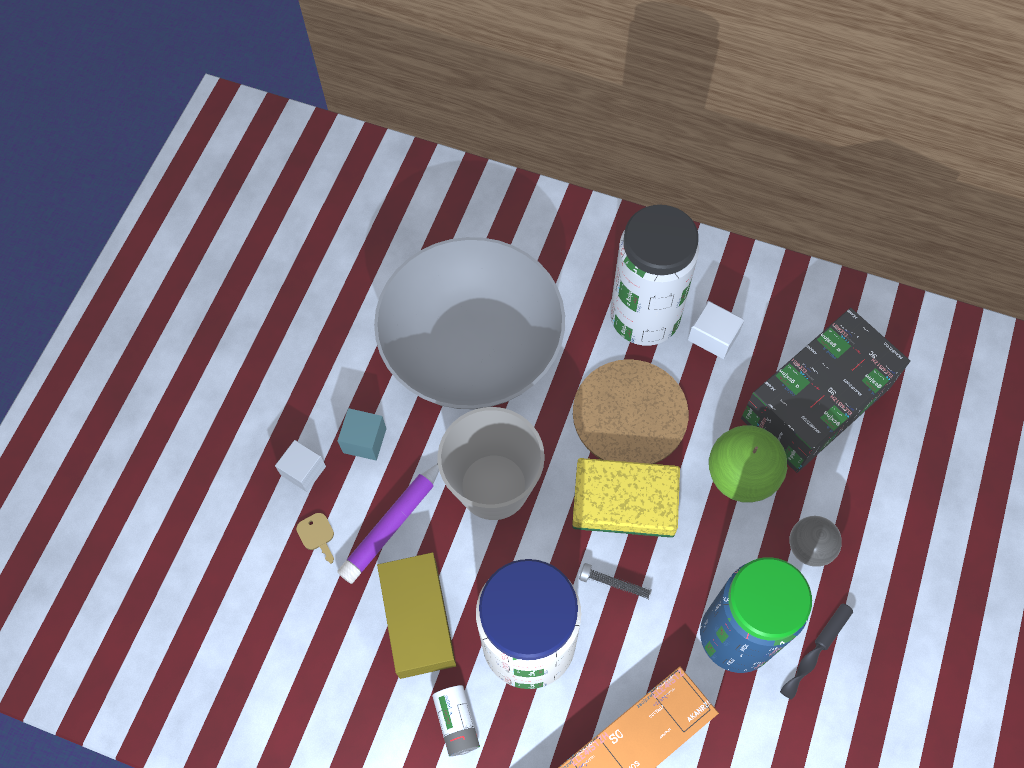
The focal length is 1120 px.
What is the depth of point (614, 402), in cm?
102.2
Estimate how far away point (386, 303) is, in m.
1.02
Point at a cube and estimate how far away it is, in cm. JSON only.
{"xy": [300, 465], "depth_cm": 97.7}
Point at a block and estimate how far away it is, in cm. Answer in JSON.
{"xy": [715, 329], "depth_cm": 102.0}
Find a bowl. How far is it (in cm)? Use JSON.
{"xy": [469, 323], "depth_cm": 105.6}
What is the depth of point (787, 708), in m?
0.92
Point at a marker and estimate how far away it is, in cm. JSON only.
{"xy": [388, 525], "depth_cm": 96.6}
